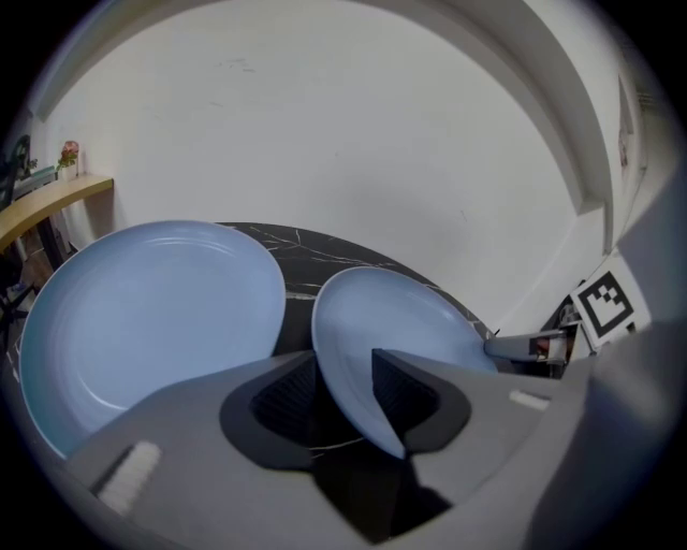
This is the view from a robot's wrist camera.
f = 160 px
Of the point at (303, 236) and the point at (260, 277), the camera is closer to the point at (260, 277).
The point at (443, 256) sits 42.6 cm from the camera.
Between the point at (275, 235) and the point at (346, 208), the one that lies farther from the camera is the point at (346, 208).
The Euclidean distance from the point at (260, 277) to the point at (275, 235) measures 16.6 cm.
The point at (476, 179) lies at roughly 31.5 cm from the camera.
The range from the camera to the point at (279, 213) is 35.1 cm.
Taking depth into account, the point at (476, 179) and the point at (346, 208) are 35.1 cm apart.
